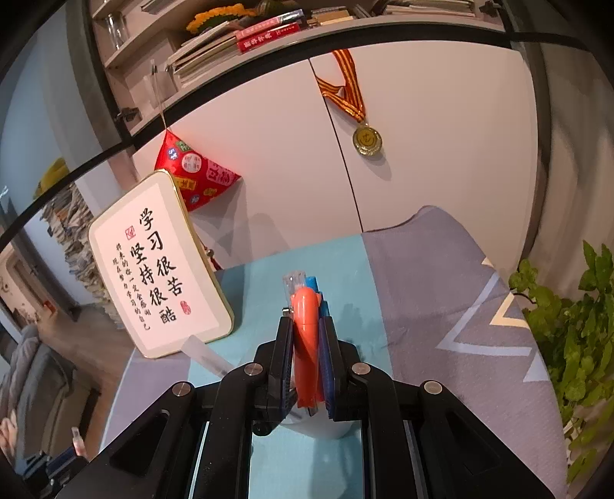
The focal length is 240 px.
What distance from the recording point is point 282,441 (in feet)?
0.571

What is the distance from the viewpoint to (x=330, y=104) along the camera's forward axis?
15.22 inches

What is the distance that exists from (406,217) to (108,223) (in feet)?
1.982

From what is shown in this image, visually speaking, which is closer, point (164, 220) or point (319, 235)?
point (164, 220)

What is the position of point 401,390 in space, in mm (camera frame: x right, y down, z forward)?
(33, 45, 69)

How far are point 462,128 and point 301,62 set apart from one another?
0.361 metres

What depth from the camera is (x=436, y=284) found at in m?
0.249

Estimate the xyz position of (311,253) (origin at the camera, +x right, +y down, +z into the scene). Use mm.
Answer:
(9, -14, 381)

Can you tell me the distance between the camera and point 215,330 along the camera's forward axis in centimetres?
29.3

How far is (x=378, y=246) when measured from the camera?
337 mm

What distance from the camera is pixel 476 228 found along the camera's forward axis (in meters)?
0.512

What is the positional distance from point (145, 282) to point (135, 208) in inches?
4.09

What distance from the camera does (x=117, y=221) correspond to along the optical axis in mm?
257

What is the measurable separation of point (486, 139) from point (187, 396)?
2.053 feet

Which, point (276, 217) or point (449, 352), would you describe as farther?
point (276, 217)

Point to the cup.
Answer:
(326, 426)

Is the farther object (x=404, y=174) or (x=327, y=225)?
(x=327, y=225)

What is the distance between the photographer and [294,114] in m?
0.407
